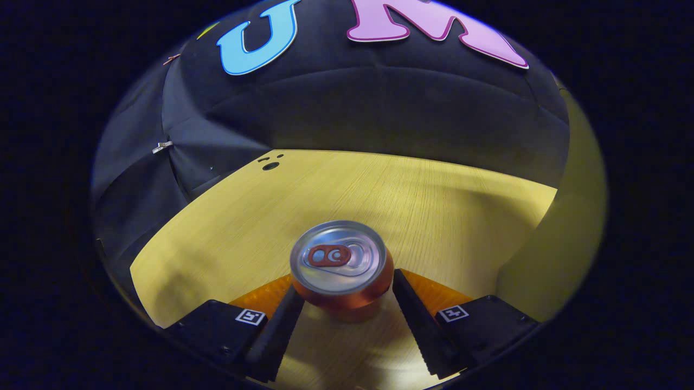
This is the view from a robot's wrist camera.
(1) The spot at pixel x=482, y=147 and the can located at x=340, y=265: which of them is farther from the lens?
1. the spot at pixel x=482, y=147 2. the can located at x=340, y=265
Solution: 1
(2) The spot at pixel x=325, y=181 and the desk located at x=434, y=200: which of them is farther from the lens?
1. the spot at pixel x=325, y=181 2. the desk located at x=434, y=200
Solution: 1
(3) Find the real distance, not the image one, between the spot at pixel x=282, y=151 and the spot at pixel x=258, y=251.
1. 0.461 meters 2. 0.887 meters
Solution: 1
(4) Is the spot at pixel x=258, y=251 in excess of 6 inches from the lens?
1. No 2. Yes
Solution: 2
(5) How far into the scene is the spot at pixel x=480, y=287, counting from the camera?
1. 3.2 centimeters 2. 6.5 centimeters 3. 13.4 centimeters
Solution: 3
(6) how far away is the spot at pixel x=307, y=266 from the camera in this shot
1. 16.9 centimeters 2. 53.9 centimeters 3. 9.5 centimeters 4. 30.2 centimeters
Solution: 3
